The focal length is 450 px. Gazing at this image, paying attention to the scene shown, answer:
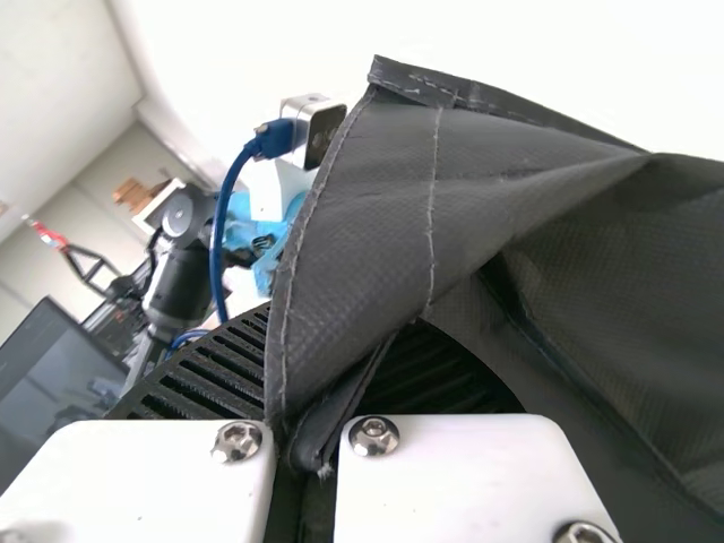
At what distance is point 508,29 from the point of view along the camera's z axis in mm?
617

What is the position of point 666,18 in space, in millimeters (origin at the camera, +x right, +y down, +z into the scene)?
(310, -257, 449)

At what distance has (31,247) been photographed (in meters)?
3.44

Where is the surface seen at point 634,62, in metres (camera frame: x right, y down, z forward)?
(0.312, -0.240, 0.506)

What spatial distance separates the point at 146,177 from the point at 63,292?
111.3 cm

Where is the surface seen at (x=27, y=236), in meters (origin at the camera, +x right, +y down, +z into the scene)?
(-2.629, -0.266, 3.448)

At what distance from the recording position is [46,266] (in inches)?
136.04

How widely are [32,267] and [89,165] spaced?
0.91 metres

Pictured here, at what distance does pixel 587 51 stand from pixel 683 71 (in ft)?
0.36

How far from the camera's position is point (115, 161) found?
3454 mm

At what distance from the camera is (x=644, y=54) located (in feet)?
1.61

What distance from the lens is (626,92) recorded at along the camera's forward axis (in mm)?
539

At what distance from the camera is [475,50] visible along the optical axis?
0.69 m

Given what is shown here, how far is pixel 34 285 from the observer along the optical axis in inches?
134.82

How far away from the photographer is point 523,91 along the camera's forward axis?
66.1cm
